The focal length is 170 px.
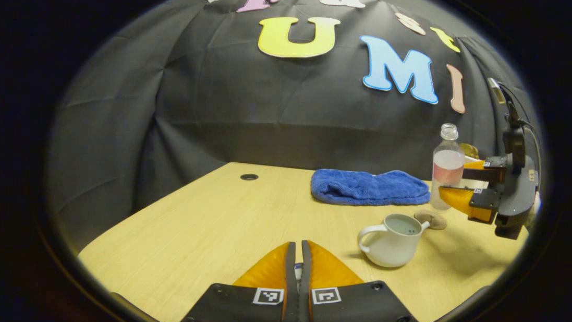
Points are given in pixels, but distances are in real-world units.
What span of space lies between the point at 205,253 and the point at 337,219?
0.257m

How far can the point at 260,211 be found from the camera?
32.8cm

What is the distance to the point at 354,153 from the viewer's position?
599mm

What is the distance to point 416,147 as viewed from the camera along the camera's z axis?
0.553m

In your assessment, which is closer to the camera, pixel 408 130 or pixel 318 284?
pixel 318 284

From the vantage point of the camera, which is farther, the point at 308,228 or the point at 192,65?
the point at 192,65

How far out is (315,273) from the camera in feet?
0.260

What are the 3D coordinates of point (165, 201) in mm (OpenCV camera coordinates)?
(-294, 103, 316)

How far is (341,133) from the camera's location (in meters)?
0.586

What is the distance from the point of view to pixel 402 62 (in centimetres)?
46.9

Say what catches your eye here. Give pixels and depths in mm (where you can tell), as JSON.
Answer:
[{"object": "blue towel", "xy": [370, 187], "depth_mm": 399}, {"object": "teapot", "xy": [393, 241], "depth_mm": 156}, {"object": "wooden table", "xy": [213, 223], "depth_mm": 268}, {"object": "bottle", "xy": [448, 168]}]

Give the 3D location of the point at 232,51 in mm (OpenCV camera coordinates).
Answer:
(-226, -510, 521)

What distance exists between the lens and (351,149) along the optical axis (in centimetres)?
59.8

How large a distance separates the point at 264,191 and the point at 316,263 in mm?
348

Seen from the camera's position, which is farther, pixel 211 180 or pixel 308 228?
pixel 211 180

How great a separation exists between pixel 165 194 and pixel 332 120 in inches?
34.14

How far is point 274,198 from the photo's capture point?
1.295 feet

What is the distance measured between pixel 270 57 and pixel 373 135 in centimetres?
52.9
